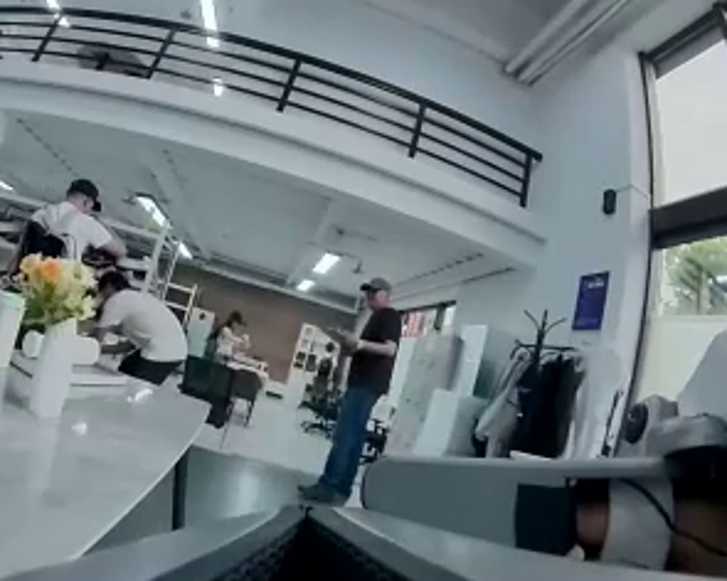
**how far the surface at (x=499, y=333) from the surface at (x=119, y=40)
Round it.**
About 482 cm.

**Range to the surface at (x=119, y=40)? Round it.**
About 297 cm.

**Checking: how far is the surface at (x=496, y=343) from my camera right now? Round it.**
About 352 cm.

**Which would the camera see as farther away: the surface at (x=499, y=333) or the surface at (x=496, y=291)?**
The surface at (x=496, y=291).

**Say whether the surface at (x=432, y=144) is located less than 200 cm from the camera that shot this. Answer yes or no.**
No.

